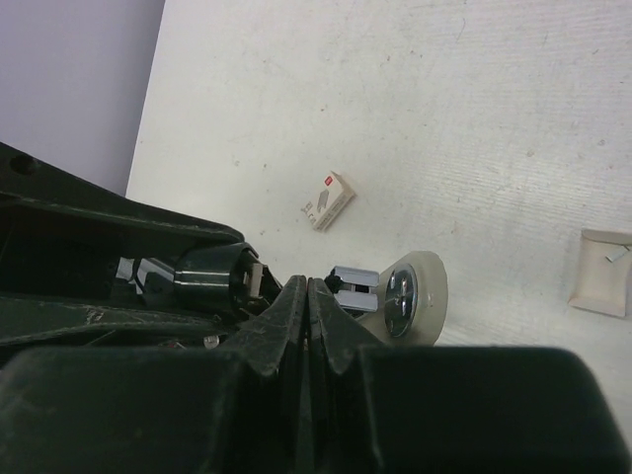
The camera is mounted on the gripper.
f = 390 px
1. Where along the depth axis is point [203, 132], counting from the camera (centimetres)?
55.3 cm
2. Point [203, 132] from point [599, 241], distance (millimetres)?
481 mm
